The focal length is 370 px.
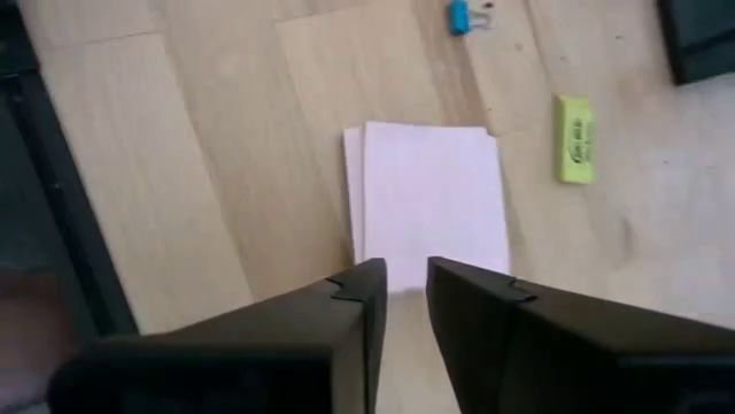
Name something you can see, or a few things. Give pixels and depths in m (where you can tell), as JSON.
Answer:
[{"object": "small blue binder clip", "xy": [459, 15]}, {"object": "yellow rectangular eraser", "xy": [574, 138], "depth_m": 0.222}]

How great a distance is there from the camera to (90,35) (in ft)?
0.477

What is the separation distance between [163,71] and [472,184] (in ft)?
0.496

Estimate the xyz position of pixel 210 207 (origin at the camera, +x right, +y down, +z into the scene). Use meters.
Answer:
(-0.067, 0.000, 0.157)

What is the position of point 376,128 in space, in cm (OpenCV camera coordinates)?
(0.3, -3.8, 17.8)

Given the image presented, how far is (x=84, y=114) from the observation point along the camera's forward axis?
14.4 cm

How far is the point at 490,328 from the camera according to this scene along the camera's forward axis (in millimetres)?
66

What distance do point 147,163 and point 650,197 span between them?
11.39 inches

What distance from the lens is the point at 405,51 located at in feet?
0.619

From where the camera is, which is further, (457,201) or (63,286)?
(457,201)

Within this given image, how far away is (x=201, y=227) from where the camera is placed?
0.155m

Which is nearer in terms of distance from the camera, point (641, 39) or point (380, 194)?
point (380, 194)

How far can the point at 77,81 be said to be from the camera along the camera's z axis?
143 mm

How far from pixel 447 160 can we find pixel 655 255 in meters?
0.166

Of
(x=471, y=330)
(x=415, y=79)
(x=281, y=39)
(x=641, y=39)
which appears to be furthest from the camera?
(x=641, y=39)

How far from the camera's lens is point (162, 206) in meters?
0.151

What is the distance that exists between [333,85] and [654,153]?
0.218 meters

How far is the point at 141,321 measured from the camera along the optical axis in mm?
147
